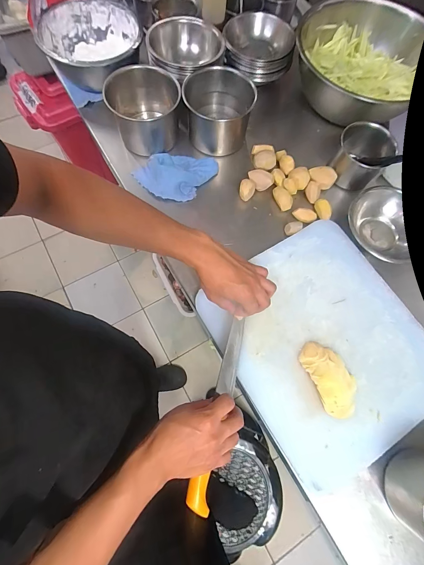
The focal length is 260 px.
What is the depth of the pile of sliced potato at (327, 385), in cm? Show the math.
Edges: (310, 341), (350, 416)
Real size ≈ 14.6 cm
Size in pixels = √((350 − 310)² + (416 − 341)²) = 85 px
Depth = focal length × real size / size in pixels = 260 × 14.6 / 85 = 44.7 cm
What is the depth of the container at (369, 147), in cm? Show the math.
Edges: (360, 121), (360, 190)
Real size ≈ 15.1 cm
Size in pixels = 190 − 121 = 69 px
Depth = focal length × real size / size in pixels = 260 × 15.1 / 69 = 56.9 cm
